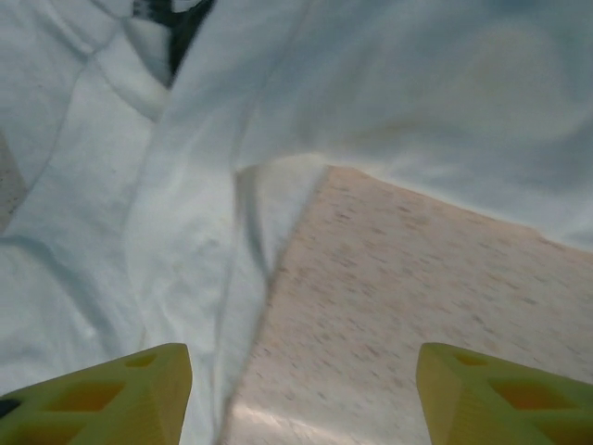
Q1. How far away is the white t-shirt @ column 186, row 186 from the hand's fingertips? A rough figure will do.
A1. 14 cm.

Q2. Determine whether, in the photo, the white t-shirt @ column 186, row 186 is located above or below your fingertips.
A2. Above.

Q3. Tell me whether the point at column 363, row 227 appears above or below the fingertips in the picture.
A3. Above.

